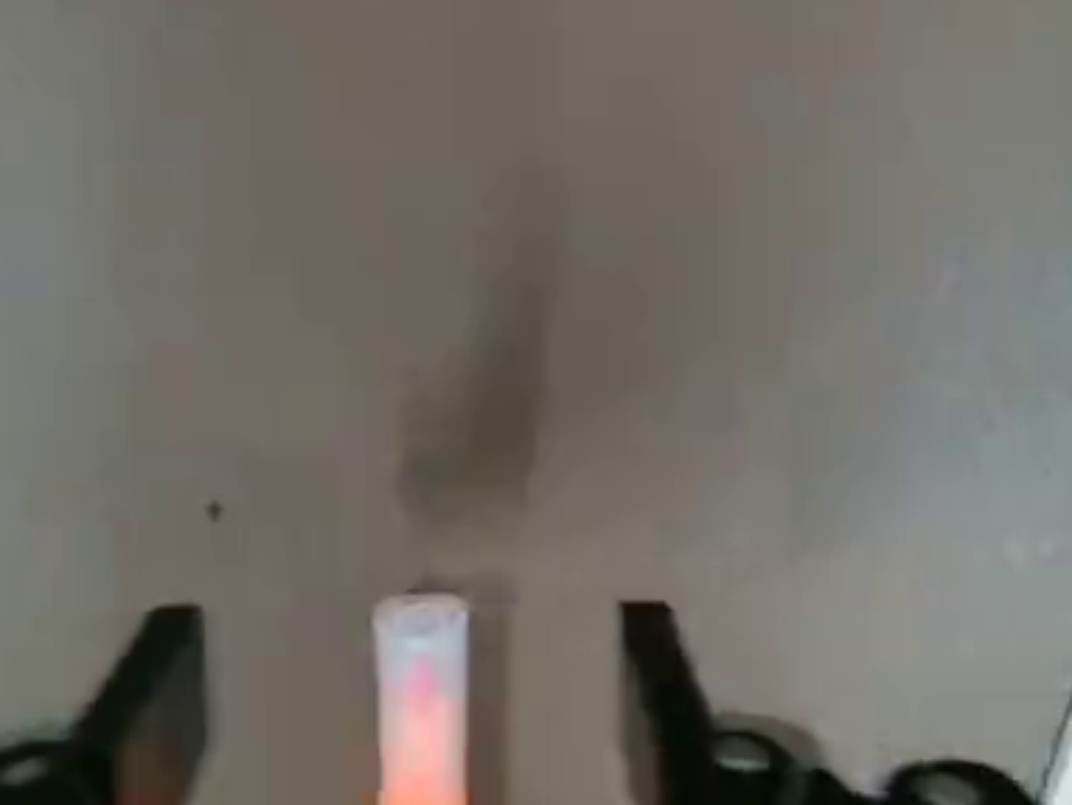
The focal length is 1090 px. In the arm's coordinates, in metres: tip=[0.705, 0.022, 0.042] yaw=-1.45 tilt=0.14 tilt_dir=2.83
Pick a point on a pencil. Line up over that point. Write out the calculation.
Pencil: at (411, 769)
Spot straight below the gripper: (438, 535)
Offset right in the picture ≈ -0.004 m
Offset up in the picture ≈ -0.039 m
Picture right, in the arm's axes = (cos(yaw), sin(yaw)) = (cos(-1.45), sin(-1.45)) = (0.121, -0.993)
Picture up, in the arm's axes = (-sin(yaw), cos(yaw)) = (0.993, 0.121)
Move = offset right · picture right + offset up · picture up = -0.004 · (0.121, -0.993) + (-0.039) · (0.993, 0.121) = (-0.039, -0.001) m
Target = tip + move = (0.705, 0.022) + (-0.039, -0.001) = (0.666, 0.021) m
Length of the move = √((-0.039)² + (-0.001)²) = 0.039 m
Lined up before the move (within 0.02 m)? 0.039 ≥ 0.02, so no
